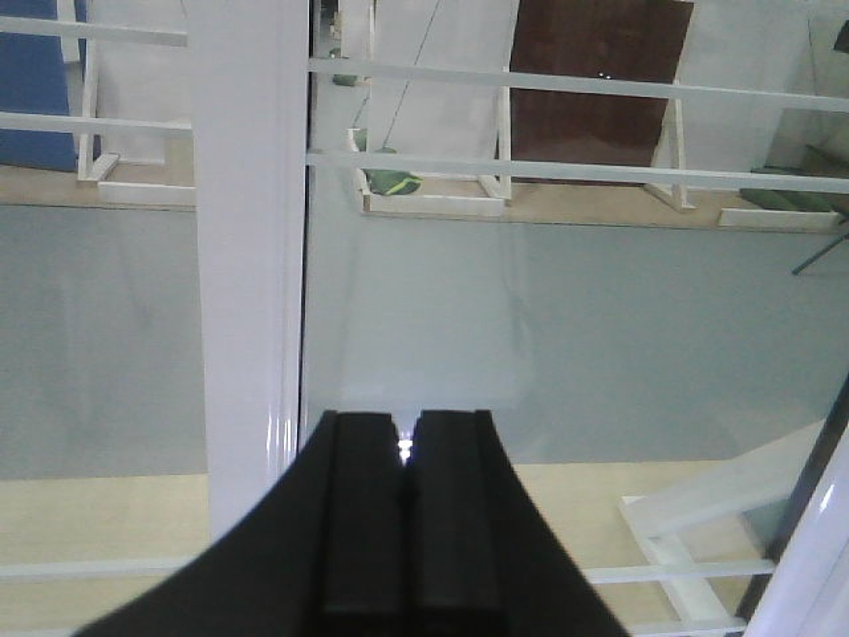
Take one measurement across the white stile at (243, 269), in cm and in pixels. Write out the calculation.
Actual size ≈ 7.8 cm
Edges: (199, 269), (301, 269)
Size in pixels = 301 − 199 = 102 px
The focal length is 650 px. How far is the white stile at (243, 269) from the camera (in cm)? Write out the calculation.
Distance from the camera = focal length × actual size ÷ size in pixels = 650 × 7.8 ÷ 102 = 49.7 cm
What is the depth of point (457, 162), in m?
0.511
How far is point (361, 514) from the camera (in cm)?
8.5
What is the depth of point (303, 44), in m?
0.441
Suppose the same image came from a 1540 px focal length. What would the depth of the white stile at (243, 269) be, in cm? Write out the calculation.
Distance from the camera = focal length × actual size ÷ size in pixels = 1540 × 7.8 ÷ 102 = 117.8 cm
